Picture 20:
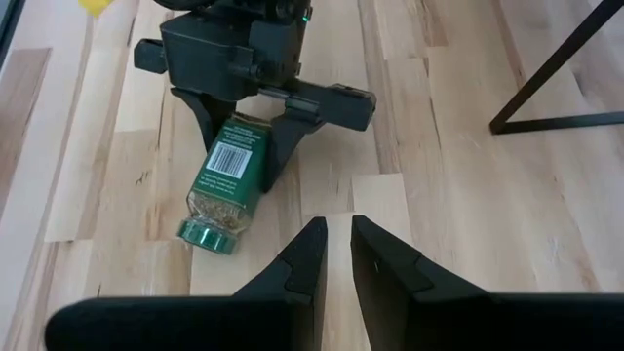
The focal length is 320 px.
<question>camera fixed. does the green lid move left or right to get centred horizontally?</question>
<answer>right</answer>
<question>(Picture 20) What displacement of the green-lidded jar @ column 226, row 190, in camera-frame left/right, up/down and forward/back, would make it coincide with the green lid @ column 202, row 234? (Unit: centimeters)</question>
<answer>left: 1.8 centimetres, down: 3.2 centimetres, back: 0.1 centimetres</answer>
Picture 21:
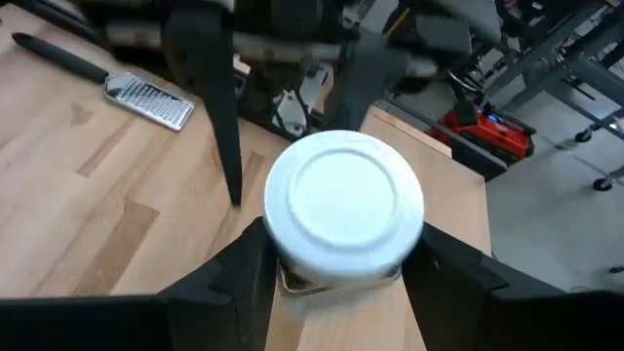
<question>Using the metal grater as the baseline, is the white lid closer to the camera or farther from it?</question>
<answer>closer</answer>
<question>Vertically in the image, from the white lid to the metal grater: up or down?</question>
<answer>up</answer>
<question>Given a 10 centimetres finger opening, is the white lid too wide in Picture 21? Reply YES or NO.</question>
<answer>NO</answer>
